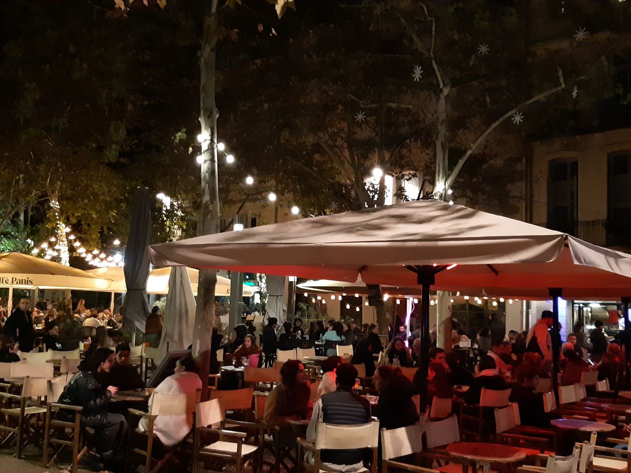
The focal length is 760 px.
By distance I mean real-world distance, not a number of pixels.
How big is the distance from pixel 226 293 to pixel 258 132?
157 inches

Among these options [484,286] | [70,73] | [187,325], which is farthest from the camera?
[70,73]

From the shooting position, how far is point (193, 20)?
1373cm

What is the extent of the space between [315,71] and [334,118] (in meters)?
3.76

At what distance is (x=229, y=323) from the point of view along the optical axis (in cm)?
2022

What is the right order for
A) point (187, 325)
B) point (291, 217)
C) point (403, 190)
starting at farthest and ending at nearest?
1. point (291, 217)
2. point (403, 190)
3. point (187, 325)

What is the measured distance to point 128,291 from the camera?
13.9m

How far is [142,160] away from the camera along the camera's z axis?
61.7 ft

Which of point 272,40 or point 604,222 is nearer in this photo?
point 272,40

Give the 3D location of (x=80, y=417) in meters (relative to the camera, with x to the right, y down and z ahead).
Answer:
(-2.38, 1.84, 7.71)

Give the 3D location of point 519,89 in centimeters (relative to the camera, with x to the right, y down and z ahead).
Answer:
(486, -352, 1814)

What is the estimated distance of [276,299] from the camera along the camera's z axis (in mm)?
22734

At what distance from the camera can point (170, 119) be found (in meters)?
17.5

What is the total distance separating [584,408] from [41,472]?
6.28 metres

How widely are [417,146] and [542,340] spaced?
10.9m

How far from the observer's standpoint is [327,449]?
5.69 m

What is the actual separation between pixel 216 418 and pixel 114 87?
31.5ft

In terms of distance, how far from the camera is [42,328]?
17891mm

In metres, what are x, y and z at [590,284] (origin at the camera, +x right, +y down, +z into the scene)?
(3.57, 0.63, 9.88)

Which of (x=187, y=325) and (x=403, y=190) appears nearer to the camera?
(x=187, y=325)

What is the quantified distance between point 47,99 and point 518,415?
11.8m

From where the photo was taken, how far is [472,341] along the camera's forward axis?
24719mm

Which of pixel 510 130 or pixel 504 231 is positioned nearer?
pixel 504 231
